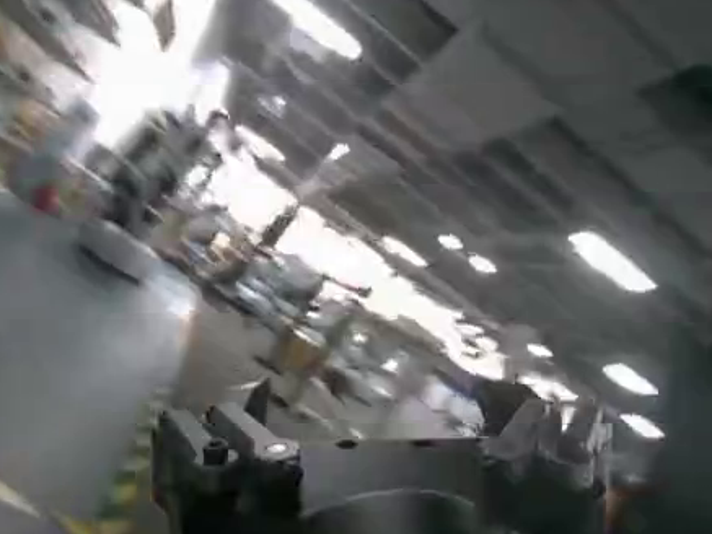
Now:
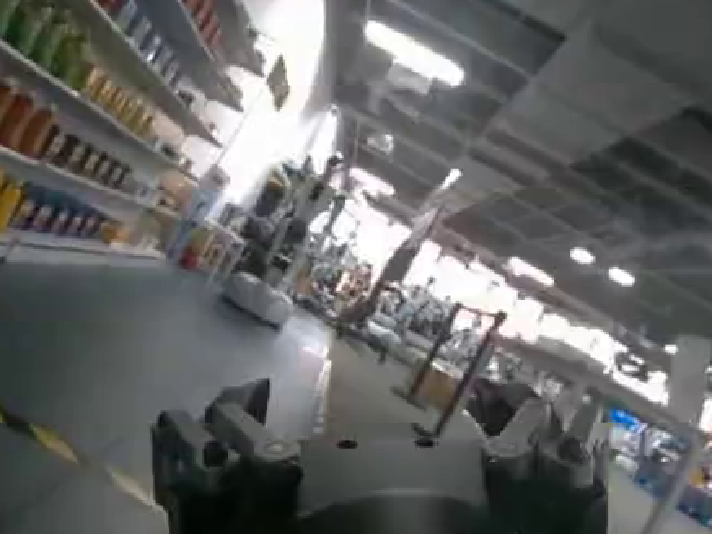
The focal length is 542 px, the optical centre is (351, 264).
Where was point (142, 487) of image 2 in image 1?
out of view
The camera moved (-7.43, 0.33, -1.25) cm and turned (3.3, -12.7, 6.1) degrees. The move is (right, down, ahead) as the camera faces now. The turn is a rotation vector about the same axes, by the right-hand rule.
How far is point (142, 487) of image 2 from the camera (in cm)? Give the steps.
Match in image 1: out of view, so can't triangulate
Depth by eye ~ 117.0 cm
